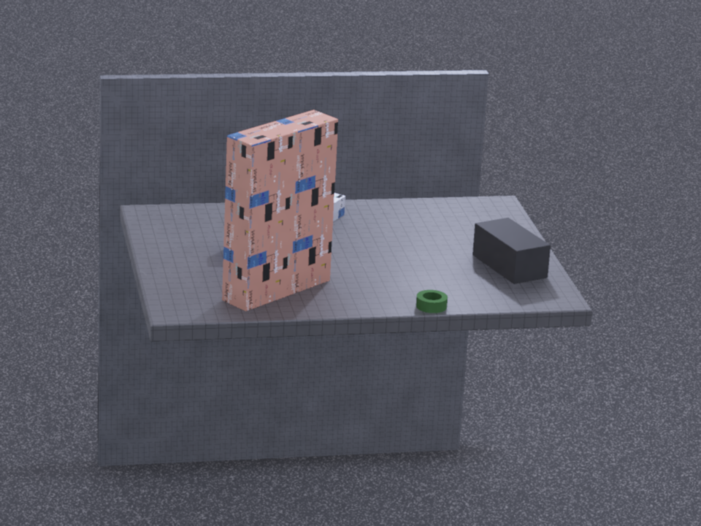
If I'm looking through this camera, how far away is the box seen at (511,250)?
Maybe 3.87 meters.

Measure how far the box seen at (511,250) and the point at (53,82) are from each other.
My estimate is 3.18 meters.

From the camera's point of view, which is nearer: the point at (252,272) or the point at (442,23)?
Should be the point at (252,272).

